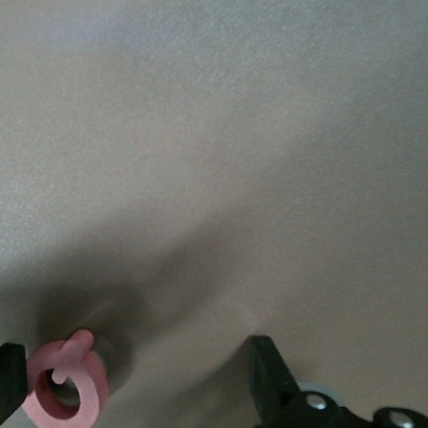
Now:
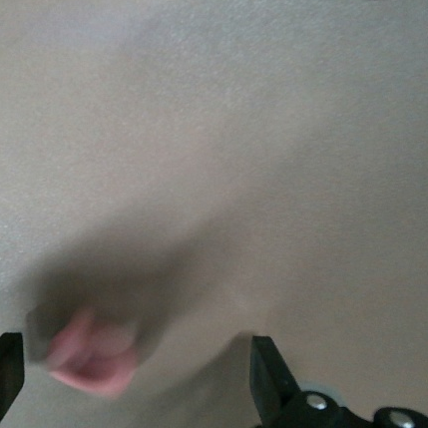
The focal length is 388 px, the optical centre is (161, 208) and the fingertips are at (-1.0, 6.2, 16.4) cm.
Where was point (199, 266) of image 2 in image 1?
[184, 267]
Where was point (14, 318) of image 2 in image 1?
out of view
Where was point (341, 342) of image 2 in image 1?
[342, 345]
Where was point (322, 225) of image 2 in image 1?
[314, 222]
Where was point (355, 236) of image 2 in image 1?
[350, 234]
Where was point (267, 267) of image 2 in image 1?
[256, 267]
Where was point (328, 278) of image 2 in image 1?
[323, 279]
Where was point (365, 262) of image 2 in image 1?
[362, 261]
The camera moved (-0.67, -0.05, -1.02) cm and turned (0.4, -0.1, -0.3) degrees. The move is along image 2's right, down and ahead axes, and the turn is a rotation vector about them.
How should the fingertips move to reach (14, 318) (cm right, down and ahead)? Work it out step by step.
Match in image 1: out of view, so can't triangulate
Depth ≈ 14.9 cm
Right of the camera = (x - centre x) · depth / focal length = (14 - 161) · 14.9 / 388 = -5.6 cm
Down from the camera = (y - centre y) · depth / focal length = (318 - 208) · 14.9 / 388 = 4.2 cm
Offset = (right, down, depth) - fingertips = (-5.6, 4.2, 14.9) - (-1.0, 6.2, 16.4) = (-4.6, -2.0, -1.5) cm
Between the fingers? no
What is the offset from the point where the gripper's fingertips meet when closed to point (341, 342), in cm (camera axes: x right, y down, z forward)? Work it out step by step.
Match in image 1: (342, 345)
Lens distortion: small
Without the rotation = (342, 345) rotated by (-0.4, 0.1, 0.3) degrees = (343, 349)
Shift in y = 349 - 342 = 7 px, too small to triangulate
Depth ≈ 15.4 cm
Right of the camera = (x - centre x) · depth / focal length = (341 - 161) · 15.4 / 388 = 7.1 cm
Down from the camera = (y - centre y) · depth / focal length = (342 - 208) · 15.4 / 388 = 5.3 cm
Offset = (right, down, depth) - fingertips = (7.1, 5.3, 15.4) - (-1.0, 6.2, 16.4) = (8.1, -0.9, -1.0) cm
Between the fingers? no
